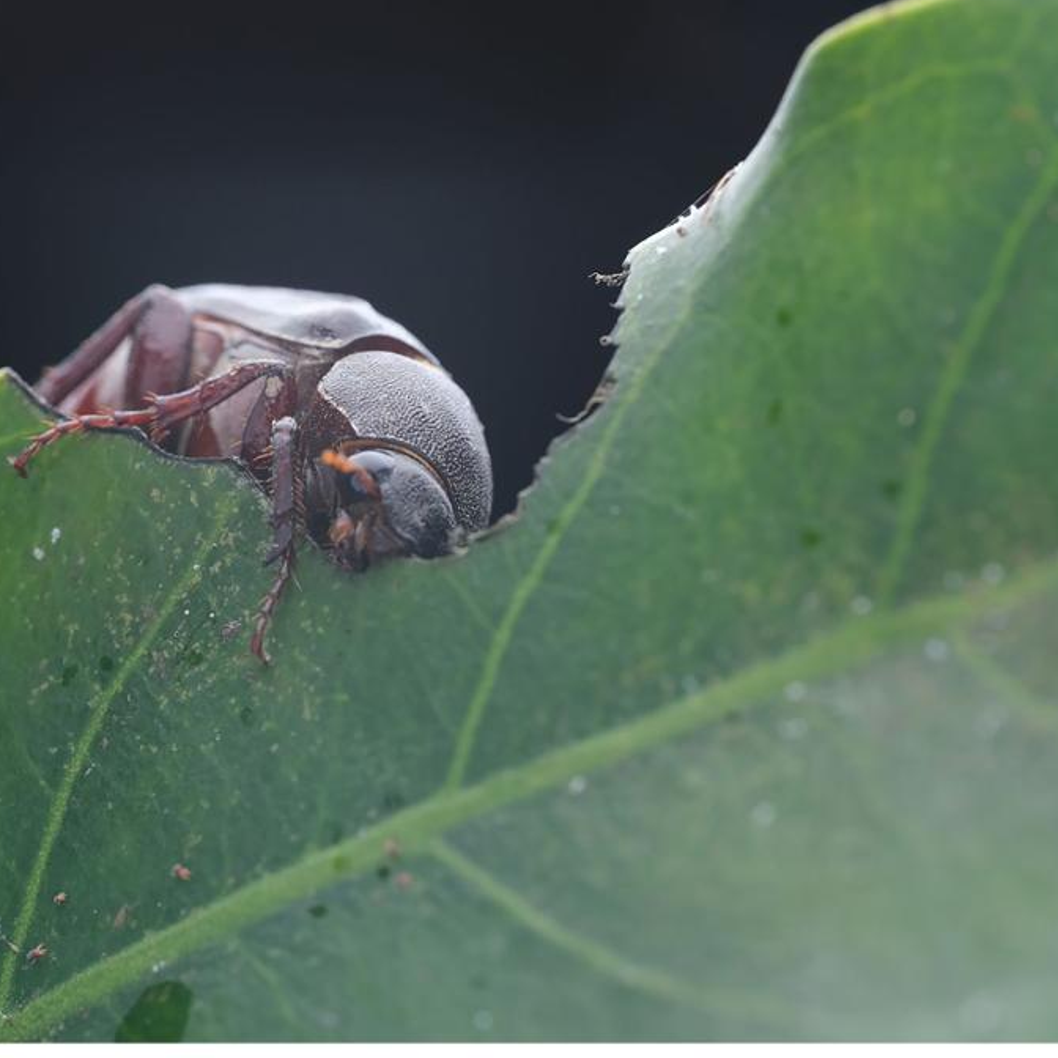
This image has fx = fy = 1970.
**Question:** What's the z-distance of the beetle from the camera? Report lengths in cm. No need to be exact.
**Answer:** 6

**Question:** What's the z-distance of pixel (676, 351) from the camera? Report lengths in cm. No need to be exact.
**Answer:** 4

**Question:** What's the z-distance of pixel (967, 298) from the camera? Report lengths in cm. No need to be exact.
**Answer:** 4

